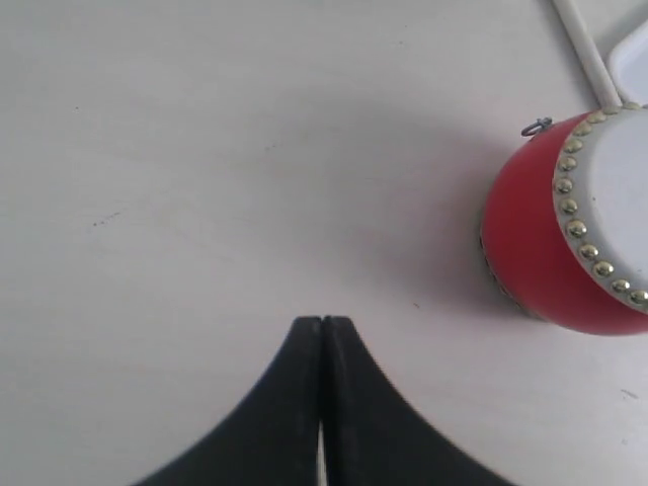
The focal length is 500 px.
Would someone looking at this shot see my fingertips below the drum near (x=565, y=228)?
Yes.
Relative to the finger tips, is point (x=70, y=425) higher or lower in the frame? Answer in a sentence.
In the frame, point (x=70, y=425) appears lower than the finger tips.
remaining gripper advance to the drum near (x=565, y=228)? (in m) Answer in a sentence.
The approach depth from the fingertips to the drum near (x=565, y=228) is about 0.148m.
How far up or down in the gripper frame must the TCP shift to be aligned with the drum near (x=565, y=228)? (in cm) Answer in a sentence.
The up/down move of the end effector in its own frame that lines it up with the drum near (x=565, y=228) is 2.6cm down.
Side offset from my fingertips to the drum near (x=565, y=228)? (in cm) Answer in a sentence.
For the fingers to line up with the drum near (x=565, y=228), the hand should shift 12.8cm to the right.
